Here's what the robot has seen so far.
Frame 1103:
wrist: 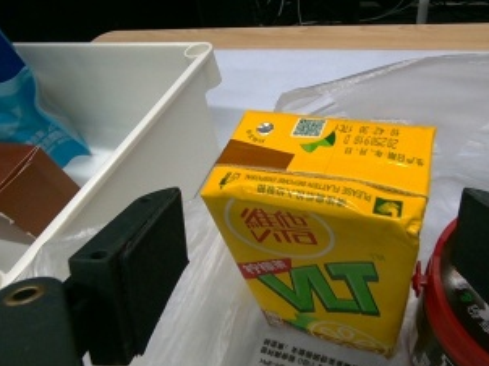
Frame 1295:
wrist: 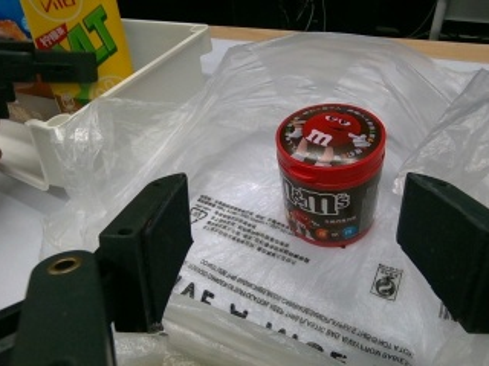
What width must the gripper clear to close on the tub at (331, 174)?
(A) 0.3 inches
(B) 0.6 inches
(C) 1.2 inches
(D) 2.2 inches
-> (D)
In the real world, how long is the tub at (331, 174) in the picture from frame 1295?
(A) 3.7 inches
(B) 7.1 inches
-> (A)
